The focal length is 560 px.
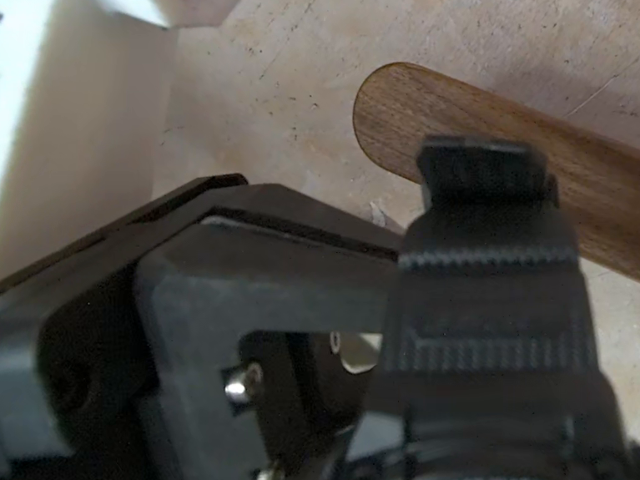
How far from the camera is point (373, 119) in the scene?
0.27 m

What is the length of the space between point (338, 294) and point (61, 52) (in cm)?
6.0

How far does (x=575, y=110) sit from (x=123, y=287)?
0.27m

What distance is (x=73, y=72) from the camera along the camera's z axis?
11.6 cm

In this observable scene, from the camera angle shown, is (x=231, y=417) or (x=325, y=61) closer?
(x=231, y=417)

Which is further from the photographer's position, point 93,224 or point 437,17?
point 437,17

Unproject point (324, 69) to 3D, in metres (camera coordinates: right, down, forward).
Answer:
(0.005, -0.105, 0.382)

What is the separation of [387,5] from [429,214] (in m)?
0.31

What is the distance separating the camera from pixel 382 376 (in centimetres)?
7.5

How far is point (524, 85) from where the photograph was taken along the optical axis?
0.32 meters

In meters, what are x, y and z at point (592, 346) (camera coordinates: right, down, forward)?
(0.035, 0.013, 0.067)

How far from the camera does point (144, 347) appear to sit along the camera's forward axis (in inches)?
4.67

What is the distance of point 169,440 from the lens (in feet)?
0.42

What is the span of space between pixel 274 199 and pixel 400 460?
0.271ft

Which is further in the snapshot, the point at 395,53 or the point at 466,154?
the point at 395,53

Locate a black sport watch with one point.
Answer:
[496, 296]

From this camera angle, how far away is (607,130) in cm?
28.8

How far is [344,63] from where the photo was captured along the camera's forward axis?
0.38 meters
